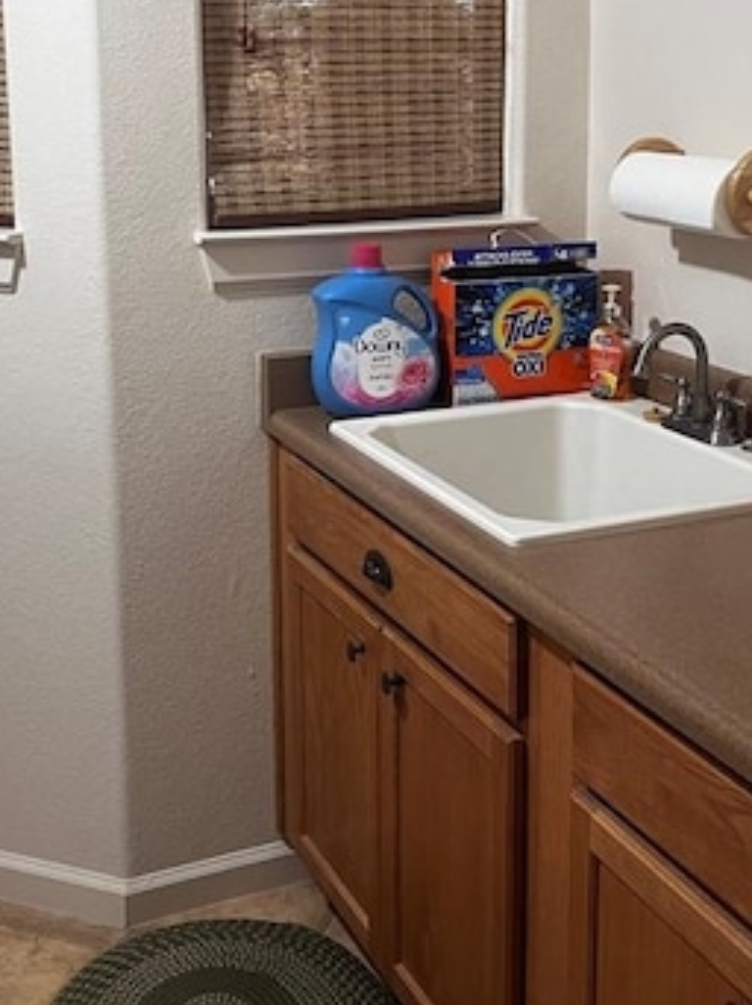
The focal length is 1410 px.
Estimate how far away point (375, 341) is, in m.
2.137
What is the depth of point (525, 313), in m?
2.203
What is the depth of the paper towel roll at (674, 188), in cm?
193.7
